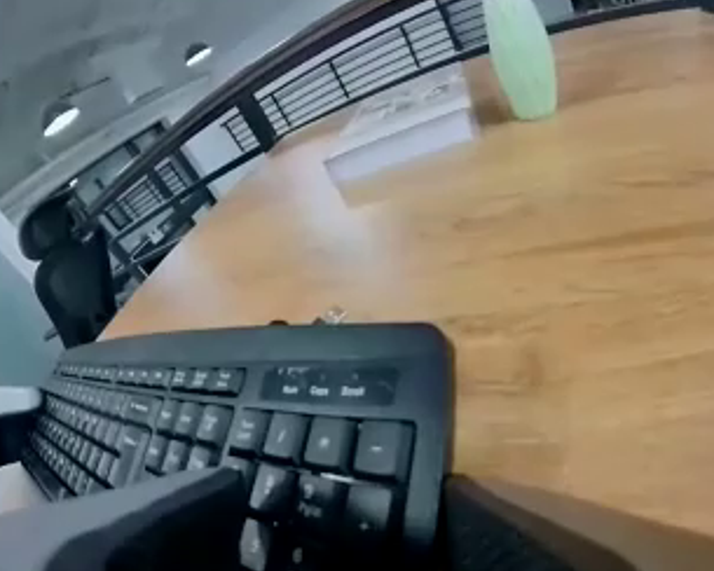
Prompt: Which is at less depth: the point at x=553, y=473 or the point at x=530, y=286?
Response: Out of the point at x=553, y=473 and the point at x=530, y=286, closest to the camera is the point at x=553, y=473.

Prompt: Which is closer to where the photo was taken from, the point at x=349, y=483 or the point at x=619, y=274?
Response: Of the two, the point at x=349, y=483 and the point at x=619, y=274, the one nearest the camera is the point at x=349, y=483.

Prompt: What's the distance to the point at x=483, y=321 from the camera position? [inches]
Response: By my estimate, the point at x=483, y=321 is 6.9 in from the camera.

Prompt: hey which is further back, the point at x=69, y=73 or the point at x=275, y=391
Response: As for the point at x=69, y=73 and the point at x=275, y=391, the farther away is the point at x=69, y=73.

Prompt: Tell me how far it is between the point at x=69, y=73 and the point at x=619, y=274. [inches]
Response: Taking depth into account, the point at x=69, y=73 and the point at x=619, y=274 are 221.7 in apart.

Prompt: In three-dimensional space, how far apart are the point at x=483, y=321 and the point at x=530, y=286? [inches]
Response: Between the point at x=483, y=321 and the point at x=530, y=286, the distance is 1.3 in.

